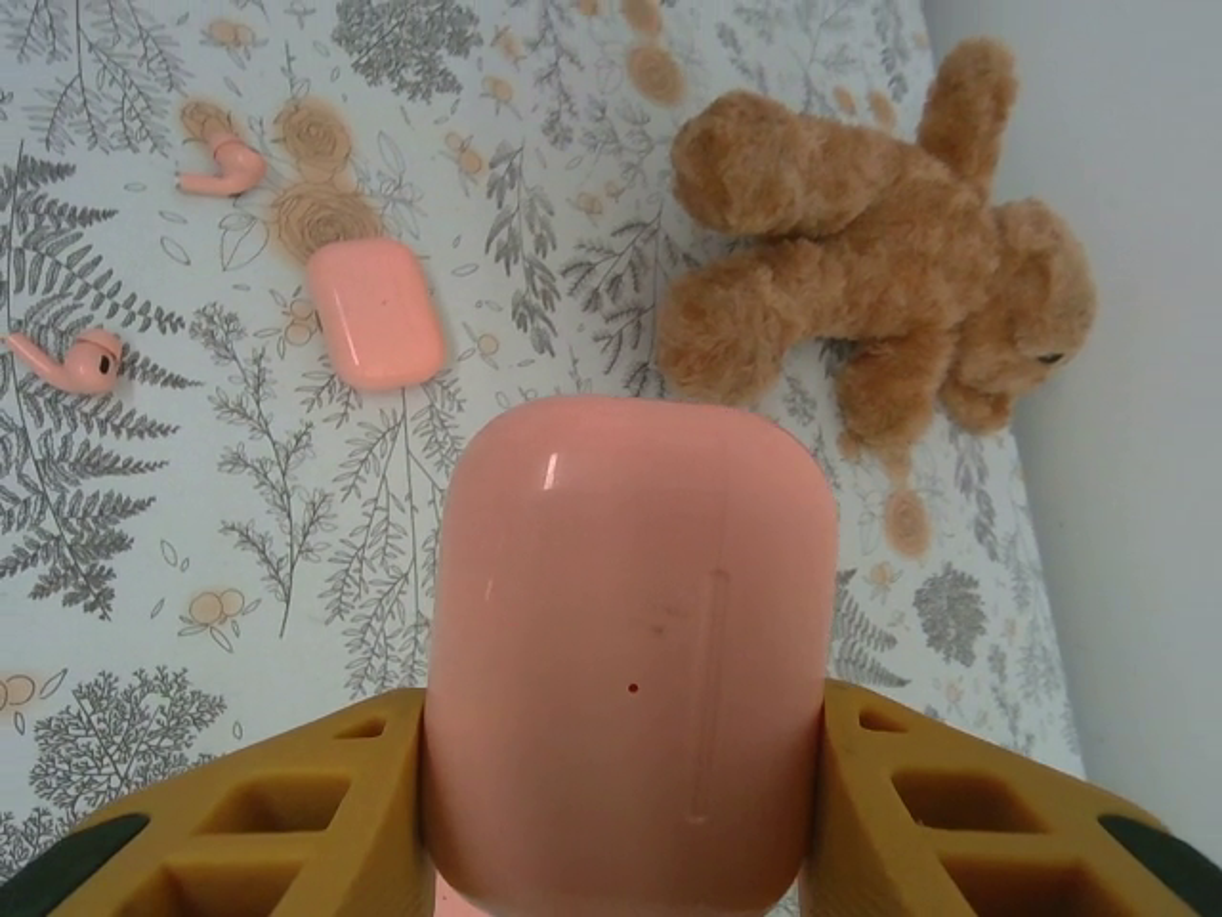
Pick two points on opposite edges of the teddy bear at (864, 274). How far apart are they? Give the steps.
True size ≈ 17.6 cm
Opposite edges: (831, 120), (903, 449)
Size in the image = √((903 − 831)² + (449 − 120)²) = 337 px
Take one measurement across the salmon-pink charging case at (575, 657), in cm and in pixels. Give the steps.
True size ≈ 4.3 cm
Opposite edges: (432, 644), (822, 681)
Size in the image = √((822 − 432)² + (681 − 644)²) = 392 px
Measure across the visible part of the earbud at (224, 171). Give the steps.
True size ≈ 2.3 cm
Opposite edges: (208, 193), (245, 145)
Size in the image = √((245 − 208)² + (193 − 145)²) = 61 px
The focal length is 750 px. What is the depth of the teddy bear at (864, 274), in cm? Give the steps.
Depth = focal length × true size ÷ size in the image = 750 × 17.6 ÷ 337 = 39.2 cm
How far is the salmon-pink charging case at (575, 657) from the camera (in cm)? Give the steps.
Depth = focal length × true size ÷ size in the image = 750 × 4.3 ÷ 392 = 8.2 cm
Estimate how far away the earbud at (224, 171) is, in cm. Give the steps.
Depth = focal length × true size ÷ size in the image = 750 × 2.3 ÷ 61 = 28.3 cm
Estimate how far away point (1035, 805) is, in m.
0.07
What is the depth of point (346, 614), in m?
0.27
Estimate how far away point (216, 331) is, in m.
0.27
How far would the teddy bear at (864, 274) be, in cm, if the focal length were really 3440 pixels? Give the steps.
Depth = focal length × true size ÷ size in the image = 3440 × 17.6 ÷ 337 = 179.7 cm
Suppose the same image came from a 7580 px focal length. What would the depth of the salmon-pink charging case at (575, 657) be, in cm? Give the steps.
Depth = focal length × true size ÷ size in the image = 7580 × 4.3 ÷ 392 = 83.1 cm
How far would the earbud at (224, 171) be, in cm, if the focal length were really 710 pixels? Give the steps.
Depth = focal length × true size ÷ size in the image = 710 × 2.3 ÷ 61 = 26.8 cm
